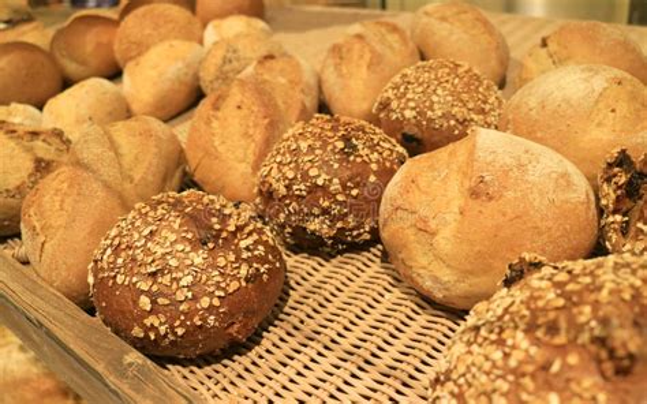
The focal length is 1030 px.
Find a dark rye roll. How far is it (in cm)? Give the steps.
Location: (186, 275)
Opposite edges: (93, 292), (281, 257)
Apparent size = √((281 - 93)² + (292 - 257)²) = 191 px
Real size ≈ 9.2 cm
Depth = focal length × real size / apparent size = 1030 × 9.2 / 191 = 49.6 cm
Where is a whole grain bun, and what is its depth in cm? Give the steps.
Location: (483, 213)
Opposite edges: (382, 240), (590, 189)
Apparent size = √((590 - 382)² + (240 - 189)²) = 214 px
Real size ≈ 10.1 cm
Depth = focal length × real size / apparent size = 1030 × 10.1 / 214 = 48.6 cm
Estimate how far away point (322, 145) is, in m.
0.557
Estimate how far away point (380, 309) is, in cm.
51.7
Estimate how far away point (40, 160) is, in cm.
60.8
